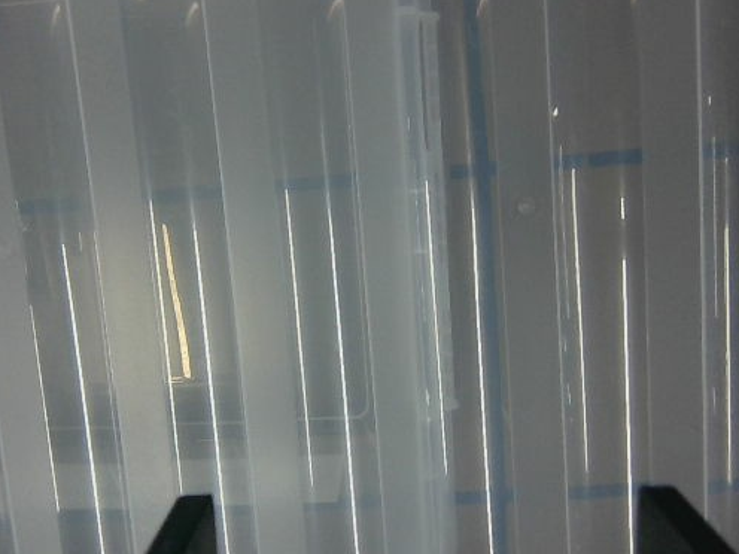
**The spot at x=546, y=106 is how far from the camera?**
0.467 metres, roughly.

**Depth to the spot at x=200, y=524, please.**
Somewhere near 0.134 metres.

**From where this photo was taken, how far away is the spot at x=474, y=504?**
I'd estimate 0.516 metres.

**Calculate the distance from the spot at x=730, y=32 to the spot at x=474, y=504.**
About 0.373 metres, straight-line.

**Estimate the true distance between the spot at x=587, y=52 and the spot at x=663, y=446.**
Looks like 0.283 metres.

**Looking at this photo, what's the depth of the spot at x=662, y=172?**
0.470 metres, roughly.

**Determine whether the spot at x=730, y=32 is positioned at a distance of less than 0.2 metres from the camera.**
no

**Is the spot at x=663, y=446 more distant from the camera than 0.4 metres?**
yes

